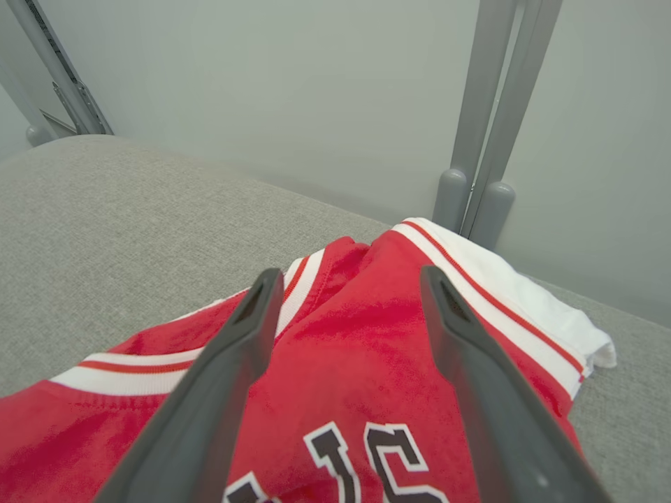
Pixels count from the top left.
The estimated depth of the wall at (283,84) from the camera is 544 millimetres.
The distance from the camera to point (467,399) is 74 millimetres.
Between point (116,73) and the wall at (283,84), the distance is 461 millimetres.
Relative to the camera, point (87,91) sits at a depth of 849 millimetres.
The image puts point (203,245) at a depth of 267 millimetres.
